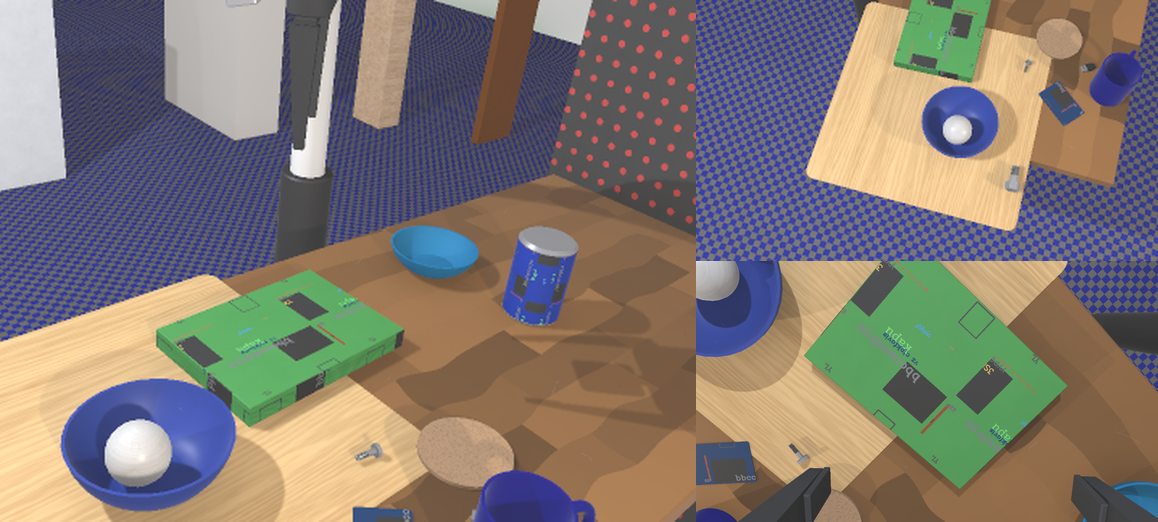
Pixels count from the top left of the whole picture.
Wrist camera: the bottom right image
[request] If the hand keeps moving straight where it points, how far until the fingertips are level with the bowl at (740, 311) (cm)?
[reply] Roughly 25.6 centimetres
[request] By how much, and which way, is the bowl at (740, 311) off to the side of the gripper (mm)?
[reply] Left by 220 millimetres
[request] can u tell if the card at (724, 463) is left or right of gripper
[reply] Left
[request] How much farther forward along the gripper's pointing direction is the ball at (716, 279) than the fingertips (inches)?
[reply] Roughly 8.2 inches
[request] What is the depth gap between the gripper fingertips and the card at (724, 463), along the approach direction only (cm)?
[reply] Roughly 26.4 centimetres
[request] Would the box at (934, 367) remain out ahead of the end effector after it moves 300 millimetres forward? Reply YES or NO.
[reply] NO
